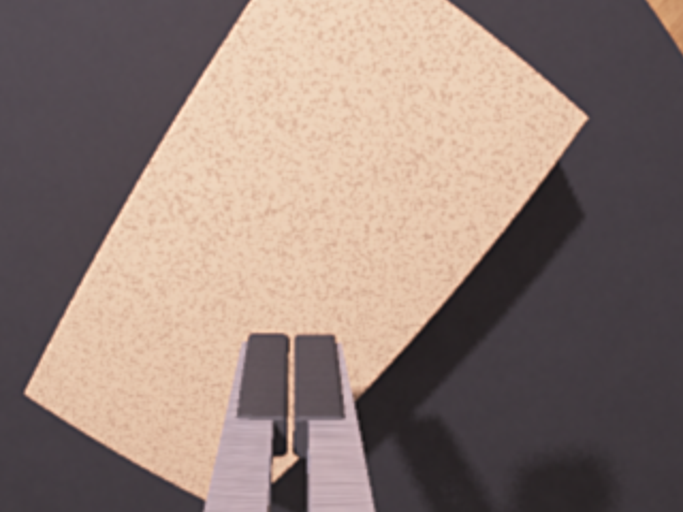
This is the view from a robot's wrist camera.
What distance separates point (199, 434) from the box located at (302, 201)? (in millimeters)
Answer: 89 millimeters
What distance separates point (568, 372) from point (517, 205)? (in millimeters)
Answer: 127 millimeters
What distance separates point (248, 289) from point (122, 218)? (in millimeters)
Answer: 41 millimeters
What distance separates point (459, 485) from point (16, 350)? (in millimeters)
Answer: 226 millimeters
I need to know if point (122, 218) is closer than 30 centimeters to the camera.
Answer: yes
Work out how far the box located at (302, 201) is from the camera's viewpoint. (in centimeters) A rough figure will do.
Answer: 15 centimeters
